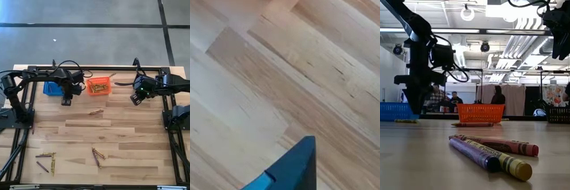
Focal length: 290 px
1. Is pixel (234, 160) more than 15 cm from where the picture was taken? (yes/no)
Yes.
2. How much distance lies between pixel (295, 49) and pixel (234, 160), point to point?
The actual distance between pixel (295, 49) and pixel (234, 160) is close to 13.0 cm.
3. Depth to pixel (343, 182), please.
From the viewpoint of this photo, pixel (343, 182) is 28.0 cm away.
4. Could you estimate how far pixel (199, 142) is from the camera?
The distance from the camera to pixel (199, 142) is 31.0 cm.
